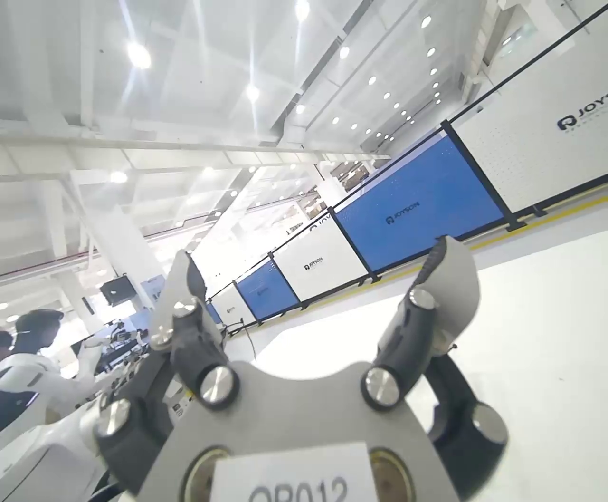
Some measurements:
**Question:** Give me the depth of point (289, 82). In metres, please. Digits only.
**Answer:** 5.82

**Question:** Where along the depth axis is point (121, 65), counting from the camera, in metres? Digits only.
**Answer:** 3.77

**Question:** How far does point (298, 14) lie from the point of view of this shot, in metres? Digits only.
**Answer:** 4.54

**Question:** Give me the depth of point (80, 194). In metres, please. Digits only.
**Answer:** 4.20

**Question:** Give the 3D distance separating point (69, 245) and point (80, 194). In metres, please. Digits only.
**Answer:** 1.78

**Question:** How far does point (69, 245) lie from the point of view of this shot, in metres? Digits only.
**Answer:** 5.03

